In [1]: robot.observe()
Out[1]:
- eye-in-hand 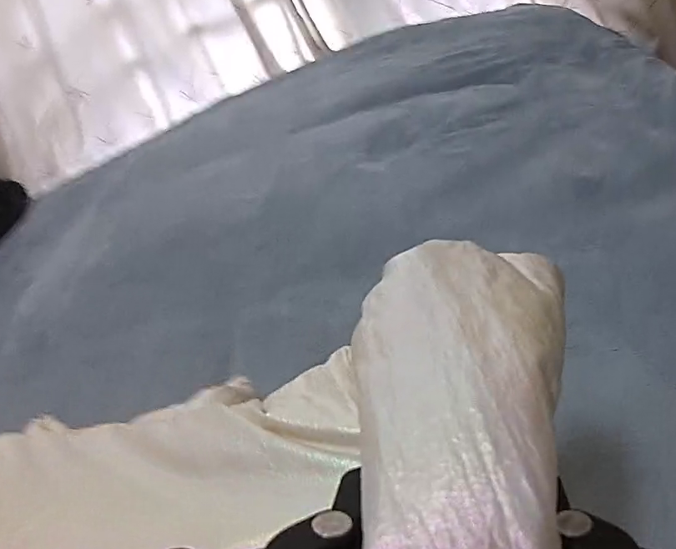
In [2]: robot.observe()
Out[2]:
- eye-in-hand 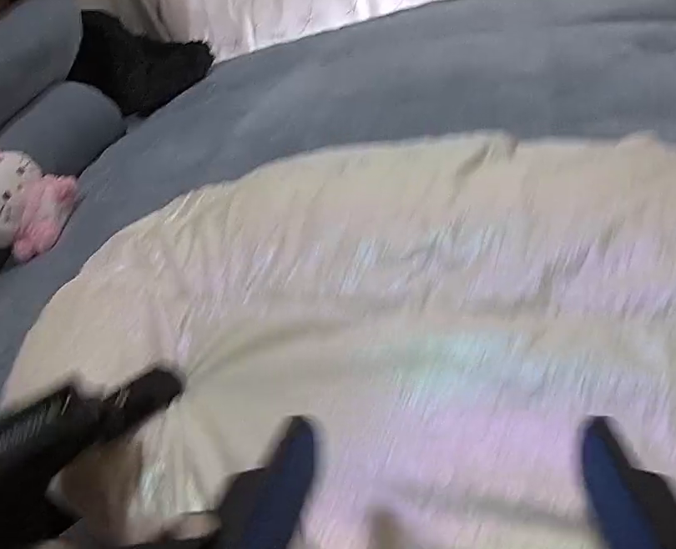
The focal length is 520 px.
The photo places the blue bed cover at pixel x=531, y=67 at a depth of 0.579 metres.
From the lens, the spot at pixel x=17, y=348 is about 0.533 metres away.
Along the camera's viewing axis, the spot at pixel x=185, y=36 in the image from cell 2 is 1.350 metres out.
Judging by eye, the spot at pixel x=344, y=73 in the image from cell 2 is 0.803 metres from the camera.
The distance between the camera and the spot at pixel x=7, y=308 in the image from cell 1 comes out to 0.735 metres.
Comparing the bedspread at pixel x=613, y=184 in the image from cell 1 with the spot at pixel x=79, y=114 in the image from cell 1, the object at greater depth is the spot at pixel x=79, y=114 in the image from cell 1.
